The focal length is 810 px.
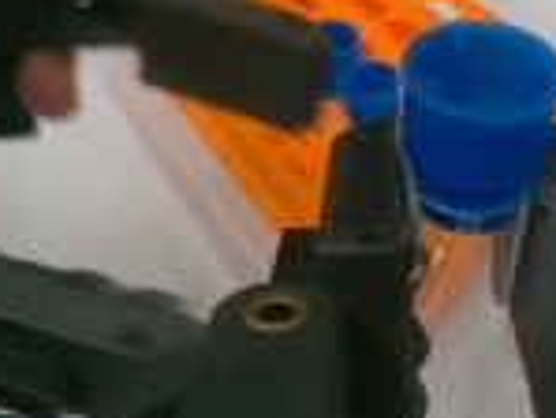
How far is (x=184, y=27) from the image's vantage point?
0.521 feet

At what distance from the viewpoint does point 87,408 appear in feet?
0.387

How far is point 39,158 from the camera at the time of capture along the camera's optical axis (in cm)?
38.9

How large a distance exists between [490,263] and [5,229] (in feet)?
1.016

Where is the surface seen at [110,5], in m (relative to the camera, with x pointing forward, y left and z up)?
(0.161, 0.032, 0.040)

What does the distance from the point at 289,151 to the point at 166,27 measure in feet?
0.452

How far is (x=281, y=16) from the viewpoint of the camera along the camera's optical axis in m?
0.159

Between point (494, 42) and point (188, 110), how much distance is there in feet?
0.995

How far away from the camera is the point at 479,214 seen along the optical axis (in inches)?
2.92

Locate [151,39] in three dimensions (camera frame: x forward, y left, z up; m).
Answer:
(0.162, 0.024, 0.034)

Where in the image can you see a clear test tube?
[483,121]

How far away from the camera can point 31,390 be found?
122 mm

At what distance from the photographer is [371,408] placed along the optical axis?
2.90 inches

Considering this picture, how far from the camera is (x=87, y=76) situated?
1.399 ft

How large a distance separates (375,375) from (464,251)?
0.060ft
